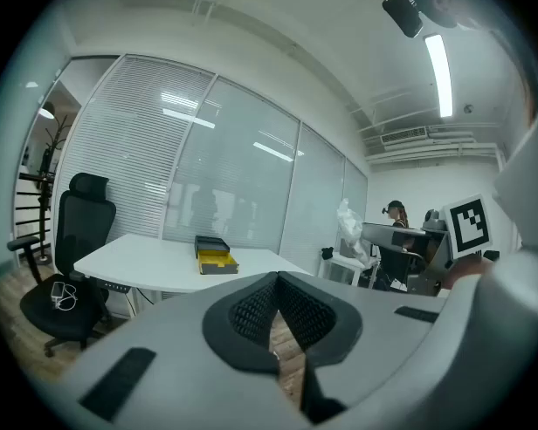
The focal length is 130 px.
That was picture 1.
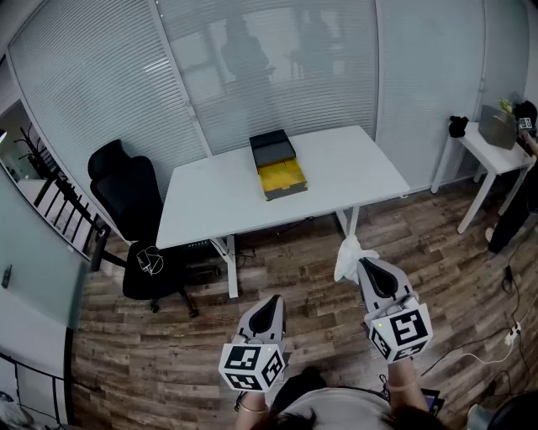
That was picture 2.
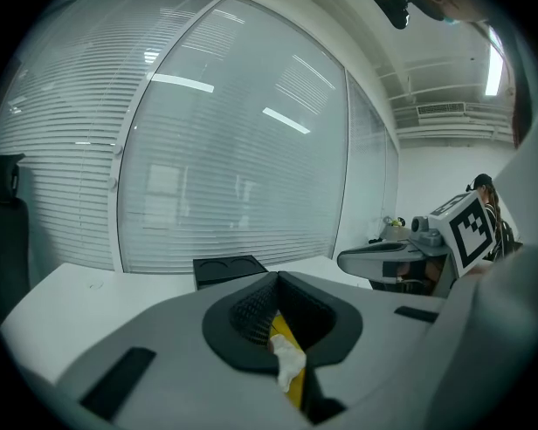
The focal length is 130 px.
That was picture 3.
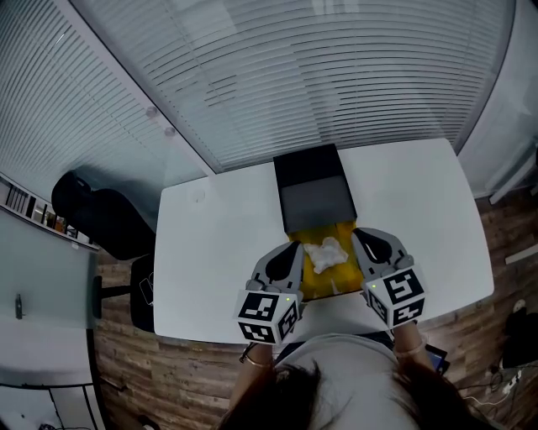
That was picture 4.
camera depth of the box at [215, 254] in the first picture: 771mm
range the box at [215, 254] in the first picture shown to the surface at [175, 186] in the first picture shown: 583mm
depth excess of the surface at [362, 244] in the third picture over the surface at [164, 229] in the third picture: 745mm
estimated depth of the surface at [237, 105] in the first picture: 982mm
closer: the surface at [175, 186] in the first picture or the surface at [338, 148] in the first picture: The surface at [175, 186] in the first picture
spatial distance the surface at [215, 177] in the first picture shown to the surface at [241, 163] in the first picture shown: 254mm
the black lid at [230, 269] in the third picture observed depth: 354mm
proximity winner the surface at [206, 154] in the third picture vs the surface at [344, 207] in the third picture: The surface at [206, 154] in the third picture
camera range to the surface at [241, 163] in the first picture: 1073mm
